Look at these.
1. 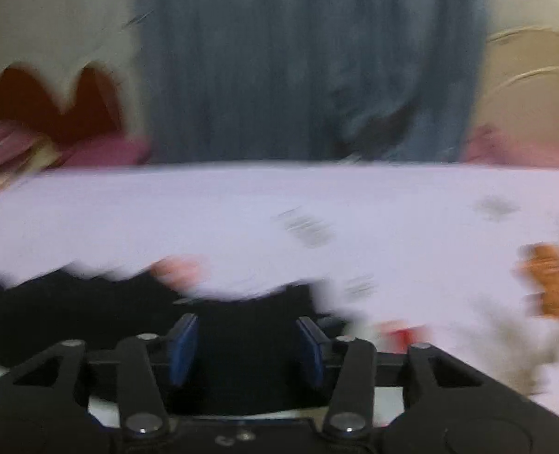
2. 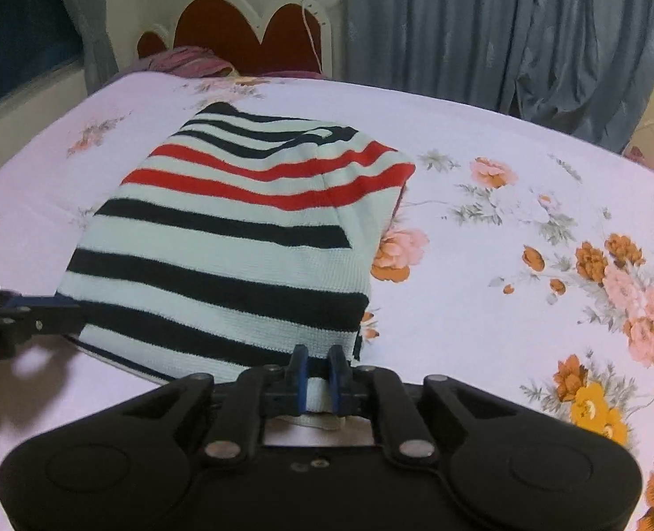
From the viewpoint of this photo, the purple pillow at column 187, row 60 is 118 centimetres away.
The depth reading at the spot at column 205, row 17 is 135 centimetres.
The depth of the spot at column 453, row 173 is 29 centimetres.
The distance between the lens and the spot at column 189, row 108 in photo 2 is 45 centimetres.
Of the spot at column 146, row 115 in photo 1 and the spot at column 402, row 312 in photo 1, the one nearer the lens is the spot at column 402, row 312 in photo 1.
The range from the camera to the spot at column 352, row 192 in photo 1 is 39 centimetres.
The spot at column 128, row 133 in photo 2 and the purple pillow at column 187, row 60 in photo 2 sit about 112 centimetres from each other.
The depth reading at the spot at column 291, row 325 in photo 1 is 23 centimetres.
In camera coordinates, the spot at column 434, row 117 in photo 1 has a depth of 122 centimetres.
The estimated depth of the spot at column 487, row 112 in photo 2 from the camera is 43 centimetres.
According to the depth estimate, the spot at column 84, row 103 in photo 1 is 139 centimetres from the camera.
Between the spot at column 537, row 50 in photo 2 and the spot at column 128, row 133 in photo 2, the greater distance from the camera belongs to the spot at column 537, row 50 in photo 2.
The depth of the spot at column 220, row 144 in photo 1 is 145 centimetres.
